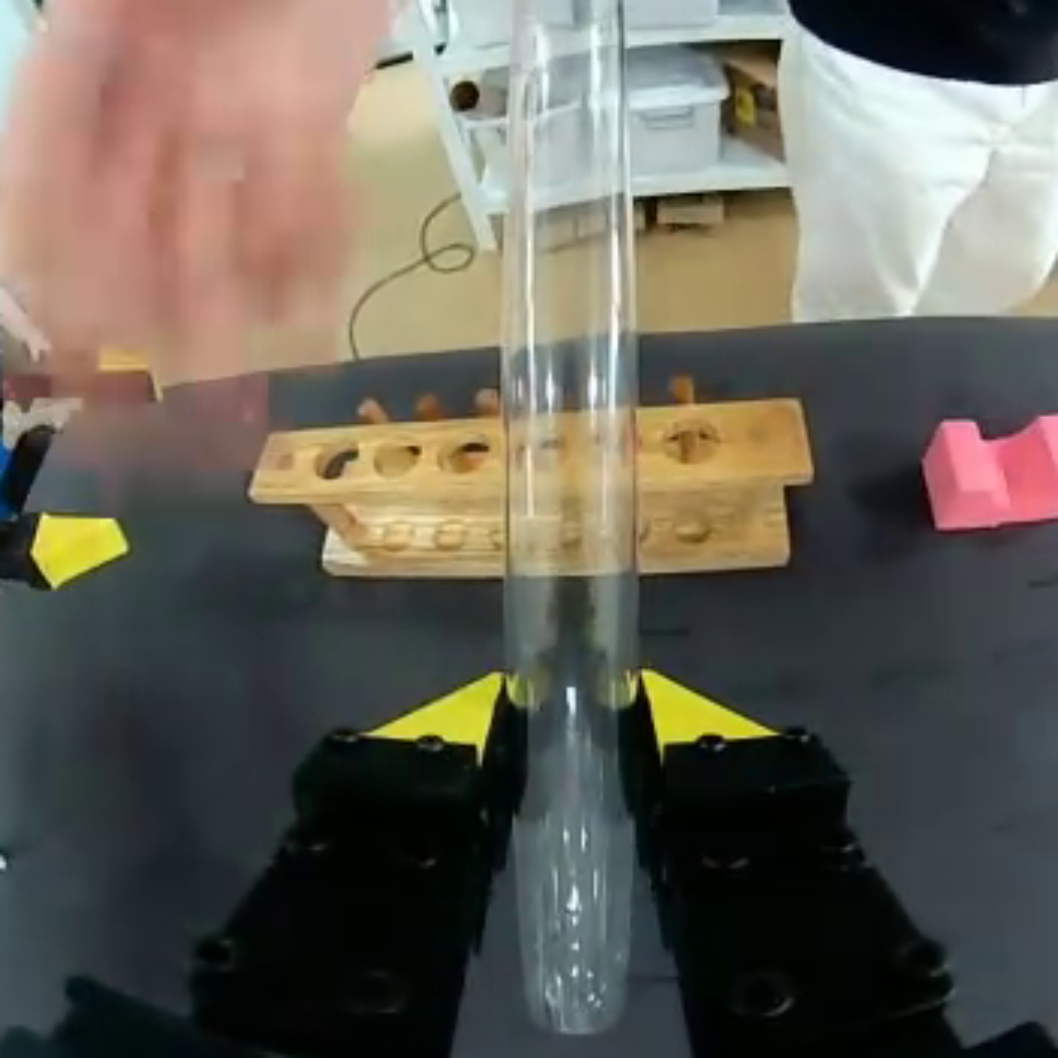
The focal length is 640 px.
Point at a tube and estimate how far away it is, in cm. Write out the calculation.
Position in the image: (565, 230)
Edge pixels: (507, 500), (634, 500)
Span in pixels = 634 - 507 = 127 px
Real span ≈ 2.0 cm
Depth = focal length · real span / span in pixels = 640 · 2.0 / 127 = 10.1 cm
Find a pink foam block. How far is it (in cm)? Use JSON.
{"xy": [1023, 477], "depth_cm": 27.1}
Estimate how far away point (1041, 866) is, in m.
0.185
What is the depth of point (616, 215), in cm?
10.6
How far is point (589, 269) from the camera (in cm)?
10.3
